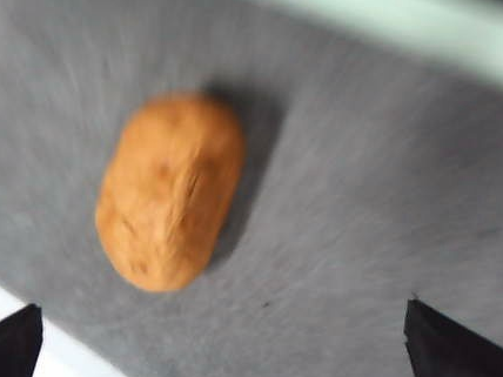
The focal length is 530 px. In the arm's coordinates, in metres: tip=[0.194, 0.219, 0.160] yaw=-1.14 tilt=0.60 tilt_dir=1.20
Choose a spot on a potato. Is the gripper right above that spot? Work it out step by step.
Potato: pixel (175, 166)
Where the gripper would land: (346, 270)
Offset right in the picture ≈ -0.061 m
Offset up in the picture ≈ 0.045 m
Picture right, in the arm's axes = (cos(yaw), sin(yaw)) = (cos(-1.14), sin(-1.14)) = (0.418, -0.909)
Picture up, in the arm's axes = (-sin(yaw), cos(yaw)) = (0.909, 0.418)
Move = offset right × picture right + offset up × picture up = -0.061 × (0.418, -0.909) + 0.045 × (0.909, 0.418) = (0.015, 0.074) m
Goal = tip + move = (0.194, 0.219) + (0.015, 0.074) = (0.209, 0.293) m
Distance to move = √(0.015² + 0.074²) = 0.076 m
Lined up (within 0.02 m)? 0.076 ≥ 0.02, so no
